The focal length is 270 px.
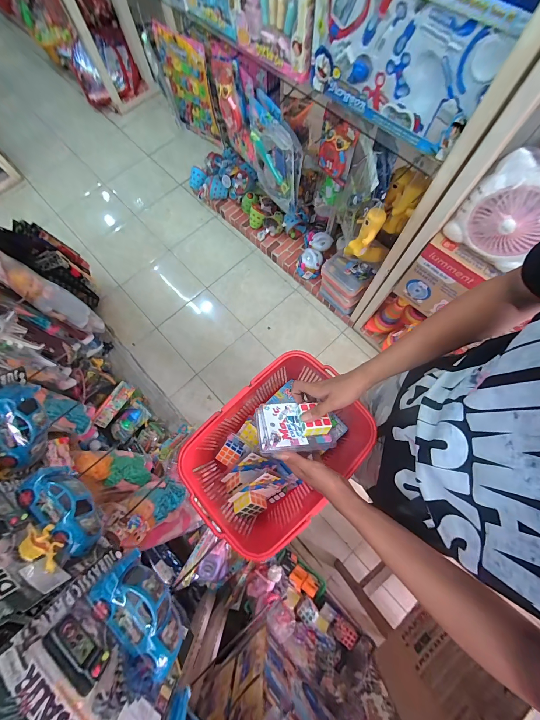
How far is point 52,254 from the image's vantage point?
1.157 m

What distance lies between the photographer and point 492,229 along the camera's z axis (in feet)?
2.362

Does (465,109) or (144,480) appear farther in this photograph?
(144,480)

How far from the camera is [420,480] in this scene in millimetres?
359

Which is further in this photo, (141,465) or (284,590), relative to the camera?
(284,590)

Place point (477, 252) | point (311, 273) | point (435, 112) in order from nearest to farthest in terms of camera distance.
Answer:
point (435, 112), point (477, 252), point (311, 273)

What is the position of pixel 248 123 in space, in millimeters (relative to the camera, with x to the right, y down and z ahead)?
(-91, -994, 1121)

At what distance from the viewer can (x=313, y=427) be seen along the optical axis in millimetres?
484

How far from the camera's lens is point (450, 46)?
0.561m

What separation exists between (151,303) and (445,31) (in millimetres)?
1544

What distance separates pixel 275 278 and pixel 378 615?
1.584 m

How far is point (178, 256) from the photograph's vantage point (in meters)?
1.643

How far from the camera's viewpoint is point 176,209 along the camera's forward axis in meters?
1.806

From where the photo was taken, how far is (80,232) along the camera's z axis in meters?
1.729

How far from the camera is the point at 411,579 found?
36.8cm

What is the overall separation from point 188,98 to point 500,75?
130.1 cm

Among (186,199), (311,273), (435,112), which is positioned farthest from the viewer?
(186,199)

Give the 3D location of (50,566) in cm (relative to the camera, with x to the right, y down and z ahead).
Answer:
(-30.6, 28.8, 37.1)

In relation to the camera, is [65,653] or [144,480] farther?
[144,480]

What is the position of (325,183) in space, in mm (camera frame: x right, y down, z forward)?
(241, -764, 1150)

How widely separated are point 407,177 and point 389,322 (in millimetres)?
627

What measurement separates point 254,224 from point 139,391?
1167mm

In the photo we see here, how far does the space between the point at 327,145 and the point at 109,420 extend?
4.813 ft
